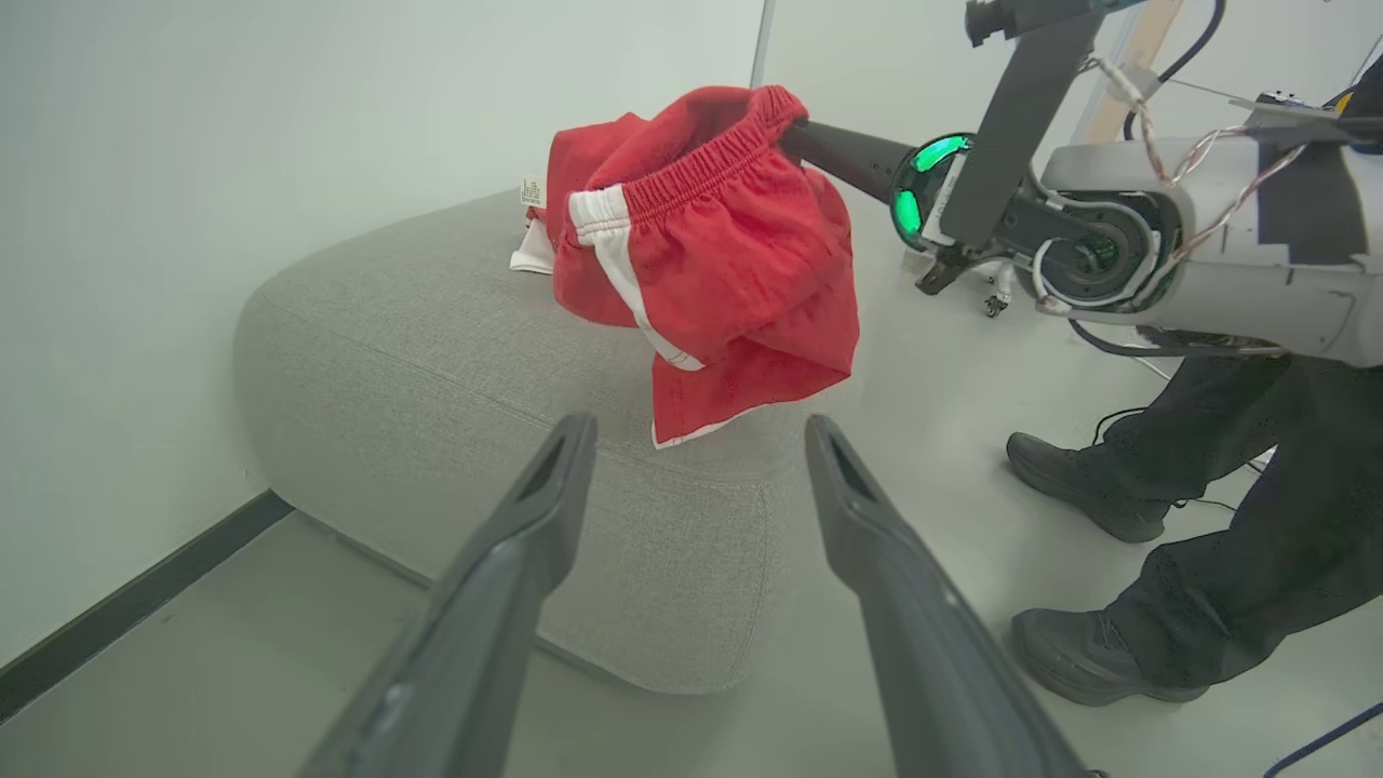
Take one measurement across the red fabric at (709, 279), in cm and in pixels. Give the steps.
Actual size: about 16.6 cm
Edges: (658, 114), (749, 409)
Size in the image = sqrt((749 - 658)^2 + (409 - 114)^2) = 309 px
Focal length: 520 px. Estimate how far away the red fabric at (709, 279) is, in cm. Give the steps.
Depth = focal length * actual size / size in the image = 520 * 16.6 / 309 = 27.9 cm
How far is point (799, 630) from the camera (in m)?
0.660
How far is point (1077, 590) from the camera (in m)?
0.775
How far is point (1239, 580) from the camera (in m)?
0.528
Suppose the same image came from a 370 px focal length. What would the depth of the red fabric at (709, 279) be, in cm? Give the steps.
Depth = focal length * actual size / size in the image = 370 * 16.6 / 309 = 19.9 cm
